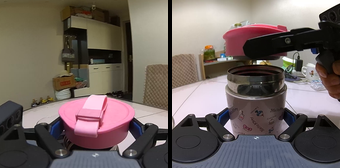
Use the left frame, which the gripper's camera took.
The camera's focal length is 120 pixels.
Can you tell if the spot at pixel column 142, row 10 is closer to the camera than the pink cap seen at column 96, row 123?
no

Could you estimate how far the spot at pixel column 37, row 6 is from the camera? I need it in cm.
194.7

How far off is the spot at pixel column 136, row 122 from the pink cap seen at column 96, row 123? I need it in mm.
43

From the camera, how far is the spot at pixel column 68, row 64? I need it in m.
2.556

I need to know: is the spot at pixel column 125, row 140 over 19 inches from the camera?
no

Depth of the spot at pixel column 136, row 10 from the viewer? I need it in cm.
119.8

